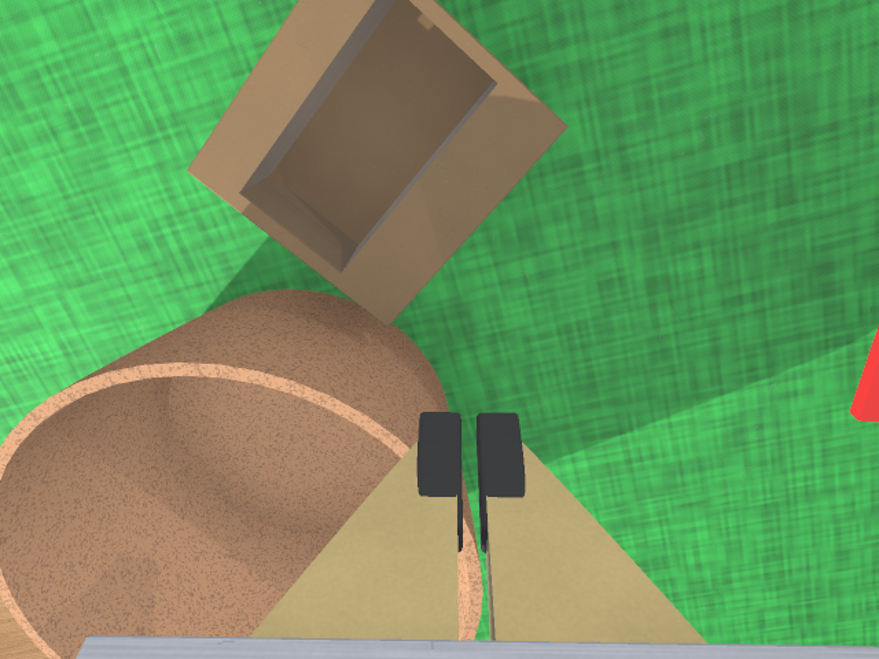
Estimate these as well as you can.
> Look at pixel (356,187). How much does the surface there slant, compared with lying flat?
0°.
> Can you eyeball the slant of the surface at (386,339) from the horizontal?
81°.
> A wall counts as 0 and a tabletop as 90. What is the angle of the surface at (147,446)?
9°.
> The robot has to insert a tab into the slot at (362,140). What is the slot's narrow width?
4cm.
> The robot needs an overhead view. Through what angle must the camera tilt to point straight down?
24°.
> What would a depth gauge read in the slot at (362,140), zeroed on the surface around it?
4cm.
